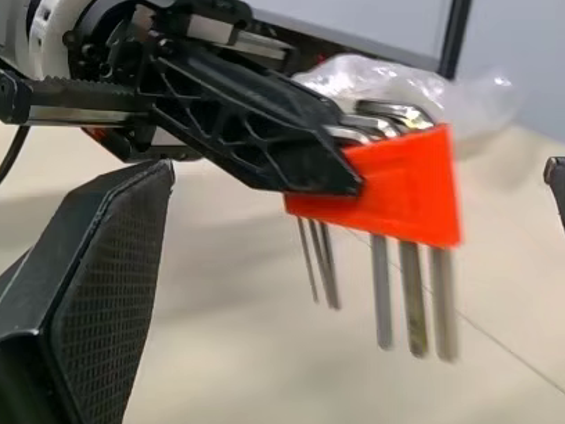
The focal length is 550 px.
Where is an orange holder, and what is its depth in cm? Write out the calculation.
Location: (405, 201)
Opposite edges: (286, 204), (454, 185)
Apparent size = √((454 − 286)² + (204 − 185)²) = 169 px
Physical size ≈ 4.0 cm
Depth = focal length × physical size / apparent size = 550 × 4.0 / 169 = 13.0 cm
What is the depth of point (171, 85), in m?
0.155
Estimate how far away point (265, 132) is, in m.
0.139
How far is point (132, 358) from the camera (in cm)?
7.9
